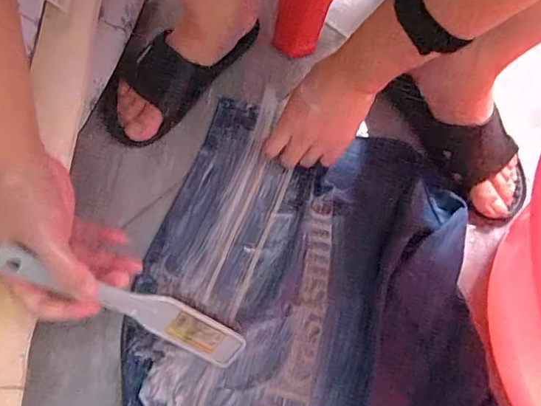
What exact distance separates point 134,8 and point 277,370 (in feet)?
1.527

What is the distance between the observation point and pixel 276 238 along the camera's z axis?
19.50 inches

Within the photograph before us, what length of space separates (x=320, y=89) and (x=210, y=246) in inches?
7.95

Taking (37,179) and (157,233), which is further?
(157,233)

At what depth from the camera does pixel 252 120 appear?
0.555m

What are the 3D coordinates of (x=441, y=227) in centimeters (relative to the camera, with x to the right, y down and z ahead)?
(18.6, 2.7, 50.4)

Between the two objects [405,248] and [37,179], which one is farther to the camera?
[405,248]

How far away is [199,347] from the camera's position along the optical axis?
1.336 feet

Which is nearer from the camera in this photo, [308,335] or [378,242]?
[308,335]

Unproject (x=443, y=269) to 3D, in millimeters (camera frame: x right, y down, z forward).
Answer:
(183, 70, 493)

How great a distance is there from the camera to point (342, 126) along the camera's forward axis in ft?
1.545

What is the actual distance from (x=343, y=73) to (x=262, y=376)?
0.306 meters

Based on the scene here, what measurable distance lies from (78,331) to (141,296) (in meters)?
0.104

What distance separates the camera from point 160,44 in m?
0.543

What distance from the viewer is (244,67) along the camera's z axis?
0.580m

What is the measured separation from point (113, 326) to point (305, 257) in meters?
0.213

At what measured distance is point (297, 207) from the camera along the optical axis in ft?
1.677

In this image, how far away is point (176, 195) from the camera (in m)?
0.503

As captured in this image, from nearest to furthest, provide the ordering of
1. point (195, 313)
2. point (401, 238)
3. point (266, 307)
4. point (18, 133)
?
point (18, 133) < point (195, 313) < point (266, 307) < point (401, 238)

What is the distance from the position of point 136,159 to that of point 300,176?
0.639 ft

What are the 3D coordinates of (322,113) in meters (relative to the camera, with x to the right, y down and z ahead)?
(0.053, -0.093, 0.461)

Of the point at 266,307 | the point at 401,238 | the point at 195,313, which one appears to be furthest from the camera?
the point at 401,238

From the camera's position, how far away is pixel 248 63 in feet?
1.914
